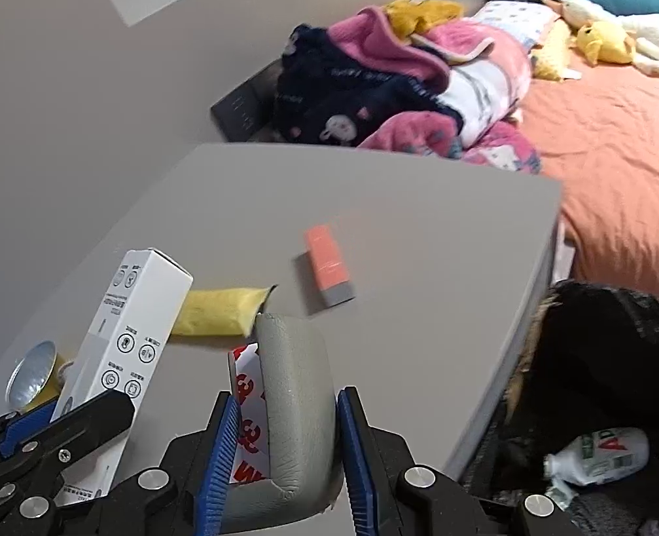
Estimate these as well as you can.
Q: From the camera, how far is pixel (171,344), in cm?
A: It's roughly 30.3 centimetres from the lens.
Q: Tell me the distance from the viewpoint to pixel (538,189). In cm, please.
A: Approximately 28.7 centimetres.
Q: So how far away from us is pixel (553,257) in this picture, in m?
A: I'd estimate 0.322 metres.
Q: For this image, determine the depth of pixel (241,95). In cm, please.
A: Maybe 59.7 centimetres.
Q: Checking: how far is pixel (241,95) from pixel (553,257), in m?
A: 0.511 metres
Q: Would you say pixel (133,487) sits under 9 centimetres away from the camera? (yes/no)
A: yes
